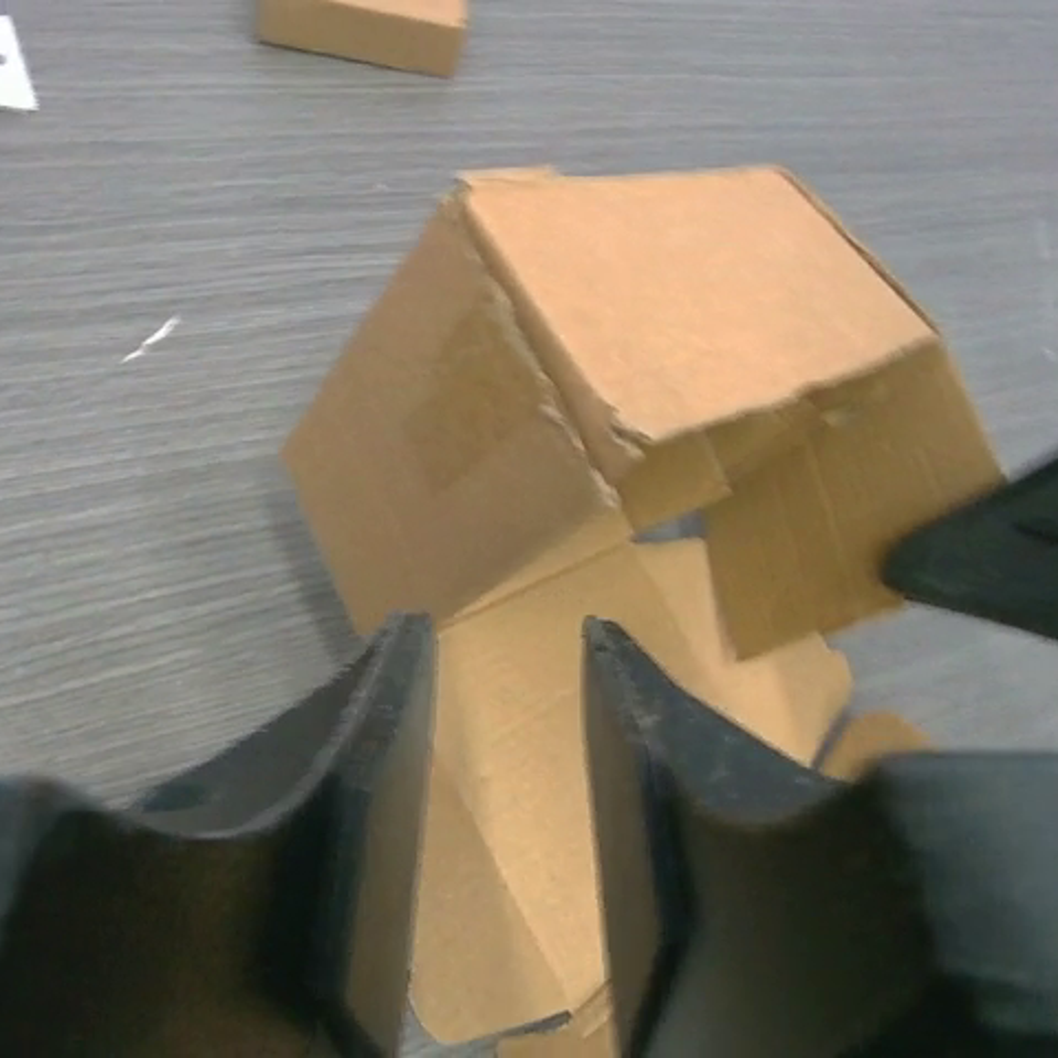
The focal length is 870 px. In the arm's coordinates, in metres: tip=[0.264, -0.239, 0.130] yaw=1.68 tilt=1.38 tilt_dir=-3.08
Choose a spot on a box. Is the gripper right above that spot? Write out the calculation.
Box: at (596, 358)
Going straight down, the gripper lands at: (408, 785)
Offset right in the picture ≈ 0.011 m
Offset up in the picture ≈ 0.045 m
Picture right, in the arm's axes = (cos(yaw), sin(yaw)) = (cos(1.68), sin(1.68)) = (-0.109, 0.994)
Picture up, in the arm's axes = (-sin(yaw), cos(yaw)) = (-0.994, -0.109)
Move = offset right · picture right + offset up · picture up = 0.011 · (-0.109, 0.994) + 0.045 · (-0.994, -0.109) = (-0.046, 0.006) m
New position = tip + move = (0.264, -0.239) + (-0.046, 0.006) = (0.218, -0.233) m
Distance to move = √((-0.046)² + 0.006²) = 0.046 m
Lined up (within 0.02 m)? 0.046 ≥ 0.02, so no
